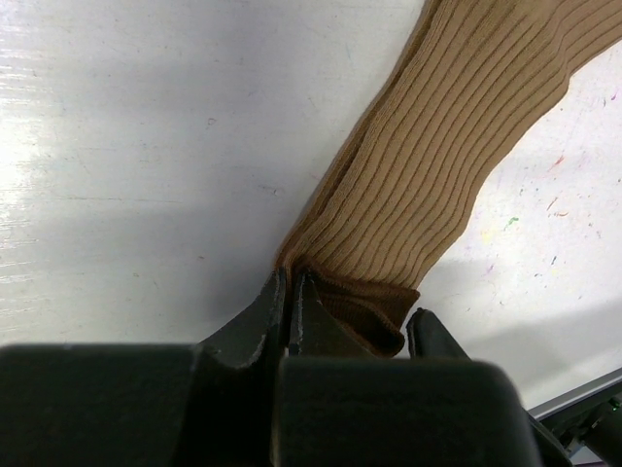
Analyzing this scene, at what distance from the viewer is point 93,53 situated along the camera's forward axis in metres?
0.097

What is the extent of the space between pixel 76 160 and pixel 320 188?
8.0cm

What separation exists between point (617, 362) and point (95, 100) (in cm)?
54.7

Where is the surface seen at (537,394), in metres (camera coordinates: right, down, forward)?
(0.218, 0.151, 0.359)

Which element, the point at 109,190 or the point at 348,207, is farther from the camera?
the point at 348,207

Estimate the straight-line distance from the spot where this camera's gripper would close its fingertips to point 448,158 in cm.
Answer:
8.3

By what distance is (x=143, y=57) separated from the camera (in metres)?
0.102

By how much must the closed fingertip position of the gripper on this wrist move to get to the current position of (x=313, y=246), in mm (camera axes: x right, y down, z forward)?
(7, -13, 4)

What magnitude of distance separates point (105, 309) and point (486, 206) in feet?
0.583

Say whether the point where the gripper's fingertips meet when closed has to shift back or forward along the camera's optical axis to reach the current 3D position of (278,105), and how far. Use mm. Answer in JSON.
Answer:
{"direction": "back", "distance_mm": 25}

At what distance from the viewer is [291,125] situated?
0.129 metres

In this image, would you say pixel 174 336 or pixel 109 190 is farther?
pixel 174 336

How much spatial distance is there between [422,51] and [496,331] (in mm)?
203

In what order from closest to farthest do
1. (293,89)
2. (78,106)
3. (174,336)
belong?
(78,106)
(293,89)
(174,336)

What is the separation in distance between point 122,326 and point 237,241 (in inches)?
2.01

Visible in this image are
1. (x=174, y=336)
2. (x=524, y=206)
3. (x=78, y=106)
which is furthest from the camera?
(x=524, y=206)

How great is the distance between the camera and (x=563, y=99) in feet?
0.596

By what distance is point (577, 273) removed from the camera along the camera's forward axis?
0.275 meters

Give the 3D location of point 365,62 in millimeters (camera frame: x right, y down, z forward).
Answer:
(19, -59, 130)

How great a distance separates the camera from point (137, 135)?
110 mm

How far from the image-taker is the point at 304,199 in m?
0.145

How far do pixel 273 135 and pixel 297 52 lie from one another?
0.027 m

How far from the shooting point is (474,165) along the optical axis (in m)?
0.170

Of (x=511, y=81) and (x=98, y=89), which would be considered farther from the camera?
(x=511, y=81)

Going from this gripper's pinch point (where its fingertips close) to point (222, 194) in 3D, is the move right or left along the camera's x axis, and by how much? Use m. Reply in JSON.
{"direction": "left", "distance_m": 0.024}

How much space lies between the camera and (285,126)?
0.128 meters

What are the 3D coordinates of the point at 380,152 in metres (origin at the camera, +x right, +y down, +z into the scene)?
(0.027, -0.032, 0.147)
